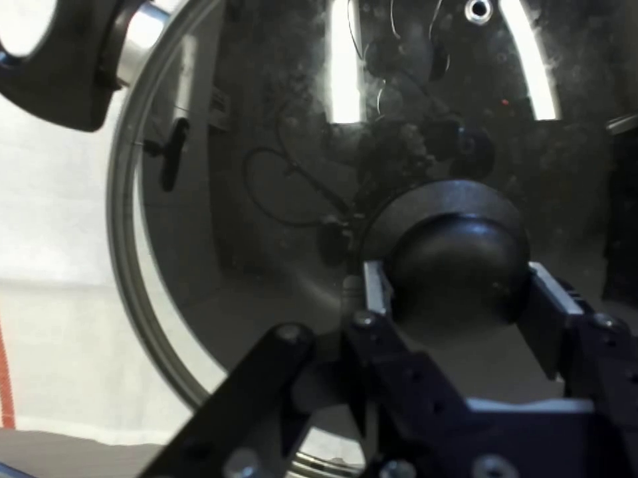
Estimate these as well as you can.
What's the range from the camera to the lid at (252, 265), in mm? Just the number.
210
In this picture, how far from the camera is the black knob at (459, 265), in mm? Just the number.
149
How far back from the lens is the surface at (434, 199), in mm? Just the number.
162
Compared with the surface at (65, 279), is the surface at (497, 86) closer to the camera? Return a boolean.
true
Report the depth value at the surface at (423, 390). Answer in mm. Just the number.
92
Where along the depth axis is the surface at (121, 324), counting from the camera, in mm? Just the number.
360
